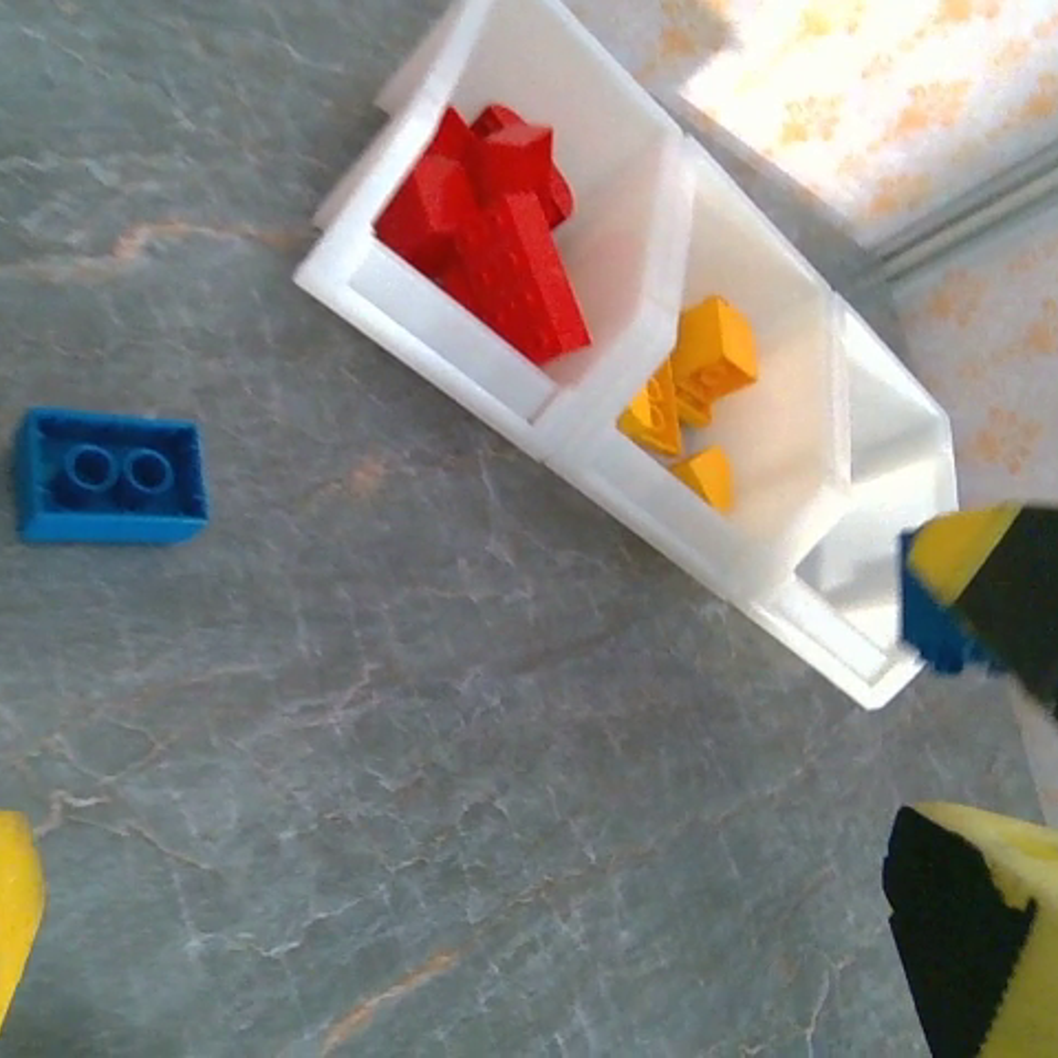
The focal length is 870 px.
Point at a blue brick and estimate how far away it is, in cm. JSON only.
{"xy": [100, 479], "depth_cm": 24.3}
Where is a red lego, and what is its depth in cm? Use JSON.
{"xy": [523, 296], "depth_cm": 33.0}
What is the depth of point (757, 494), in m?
0.408
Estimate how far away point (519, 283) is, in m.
0.332
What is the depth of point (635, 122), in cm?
39.8
